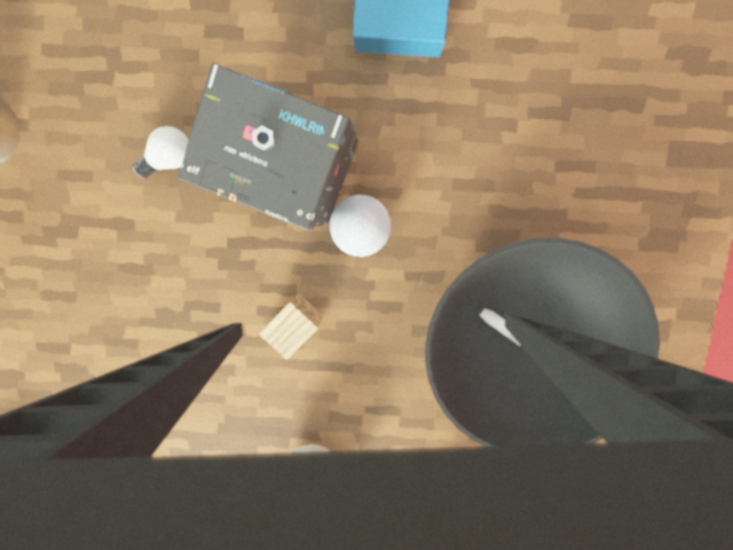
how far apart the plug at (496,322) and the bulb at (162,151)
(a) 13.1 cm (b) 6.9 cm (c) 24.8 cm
(c) 24.8 cm
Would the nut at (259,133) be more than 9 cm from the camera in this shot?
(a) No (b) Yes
(b) Yes
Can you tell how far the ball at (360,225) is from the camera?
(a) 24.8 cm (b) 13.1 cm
(a) 24.8 cm
